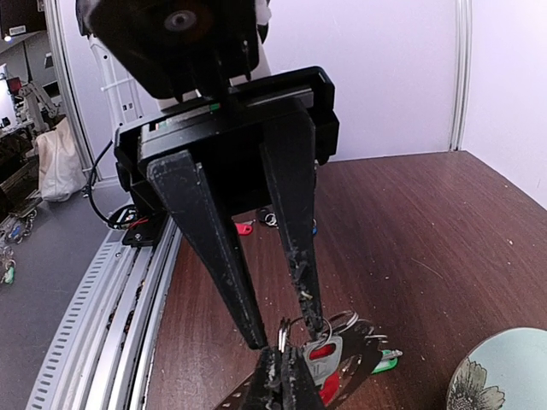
The lateral correction needed for the flower is to the right.
Along the gripper's pointing direction, the flower lies ahead of the fingertips by 0.038 m.
From the hand camera's perspective, the flower is offset from the gripper centerline by 0.149 m down.
